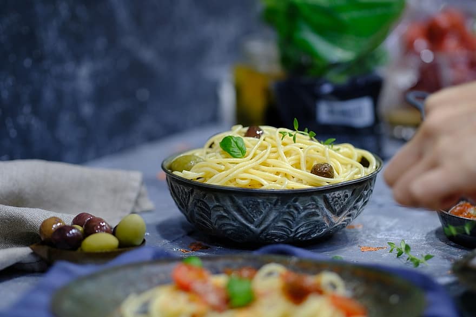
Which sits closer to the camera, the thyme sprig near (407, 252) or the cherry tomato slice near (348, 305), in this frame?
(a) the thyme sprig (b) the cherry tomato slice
(b) the cherry tomato slice
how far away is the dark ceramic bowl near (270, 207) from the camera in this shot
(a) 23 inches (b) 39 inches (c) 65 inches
(a) 23 inches
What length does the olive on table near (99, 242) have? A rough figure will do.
1 inch.
